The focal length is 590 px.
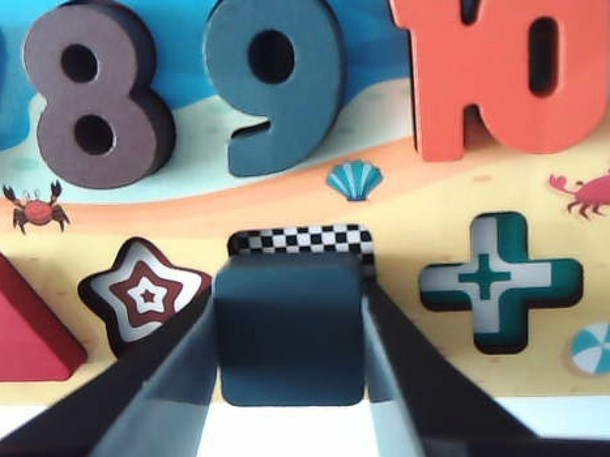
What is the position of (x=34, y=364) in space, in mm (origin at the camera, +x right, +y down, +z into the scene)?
(-67, 33, 152)

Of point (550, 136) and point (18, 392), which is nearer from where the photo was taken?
point (550, 136)

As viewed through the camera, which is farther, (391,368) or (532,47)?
(532,47)

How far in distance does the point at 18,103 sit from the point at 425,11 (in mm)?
92

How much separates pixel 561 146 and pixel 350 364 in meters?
0.060

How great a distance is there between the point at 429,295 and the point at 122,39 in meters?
0.089

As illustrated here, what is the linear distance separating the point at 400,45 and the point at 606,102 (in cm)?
4.2

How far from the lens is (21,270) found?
0.497 ft

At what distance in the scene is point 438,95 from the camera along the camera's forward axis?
11.6 cm

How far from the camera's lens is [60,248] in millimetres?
148

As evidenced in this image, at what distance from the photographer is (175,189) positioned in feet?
0.454

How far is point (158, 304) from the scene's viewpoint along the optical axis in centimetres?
15.3

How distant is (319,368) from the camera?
121mm

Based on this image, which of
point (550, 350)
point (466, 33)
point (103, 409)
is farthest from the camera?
point (550, 350)

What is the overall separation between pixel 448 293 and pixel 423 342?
0.054 metres

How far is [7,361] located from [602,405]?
147 millimetres

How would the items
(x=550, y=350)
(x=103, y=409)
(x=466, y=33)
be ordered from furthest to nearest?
(x=550, y=350)
(x=466, y=33)
(x=103, y=409)

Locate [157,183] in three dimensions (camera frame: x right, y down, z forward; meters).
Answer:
(-0.034, -0.010, 0.138)

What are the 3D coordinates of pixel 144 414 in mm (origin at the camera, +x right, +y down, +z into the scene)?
(-20, 24, 78)

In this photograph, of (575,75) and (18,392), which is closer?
(575,75)

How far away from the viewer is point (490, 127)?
0.117 m

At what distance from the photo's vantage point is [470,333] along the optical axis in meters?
0.142

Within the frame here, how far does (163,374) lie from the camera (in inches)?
3.36
